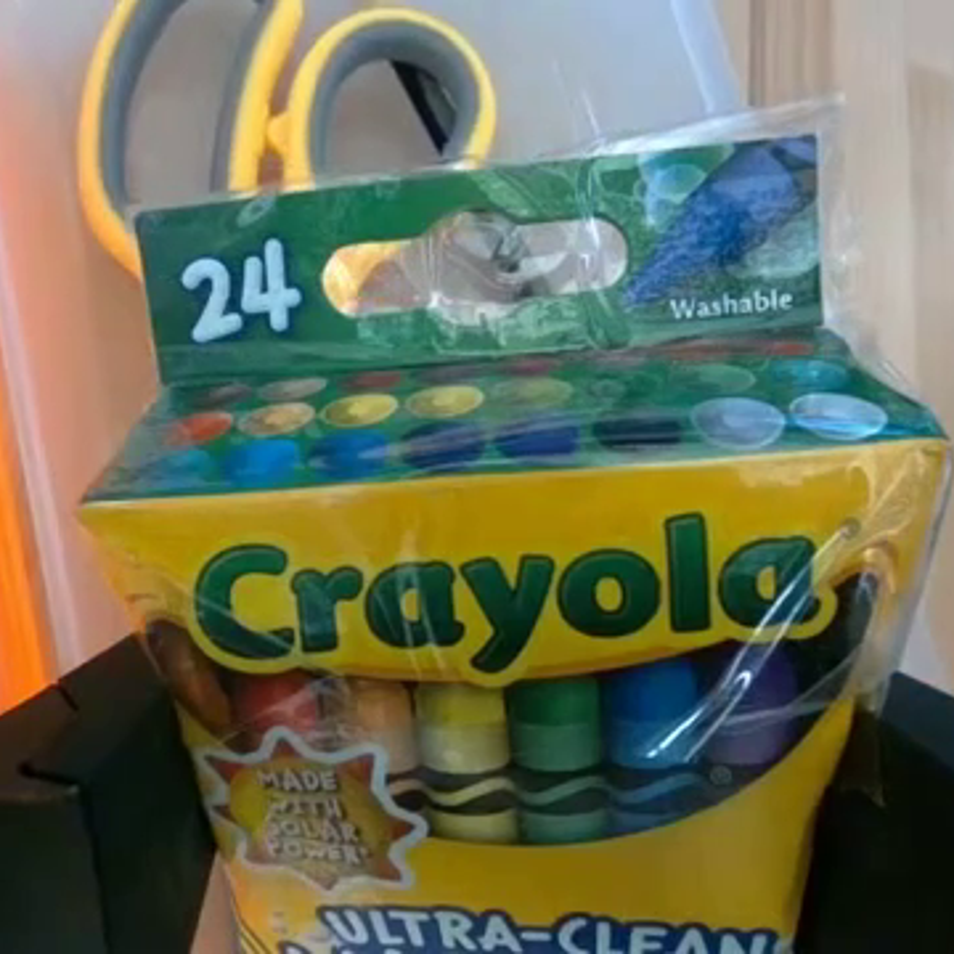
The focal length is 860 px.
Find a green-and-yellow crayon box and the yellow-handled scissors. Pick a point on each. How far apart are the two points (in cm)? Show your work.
Green-and-yellow crayon box: pixel (515, 539), depth ≈ 6.8 cm
Yellow-handled scissors: pixel (337, 56), depth ≈ 16.4 cm
Difference in the image plane ≈ 8.9 cm
Depth difference = 16.4 - 6.8 = 9.6 cm
Total distance = √(difference in the image plane² + depth difference²) = √(8.9² + 9.6²) = 13.1 cm
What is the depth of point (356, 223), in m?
0.088
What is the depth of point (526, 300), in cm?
8.8
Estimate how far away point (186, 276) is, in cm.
9.0
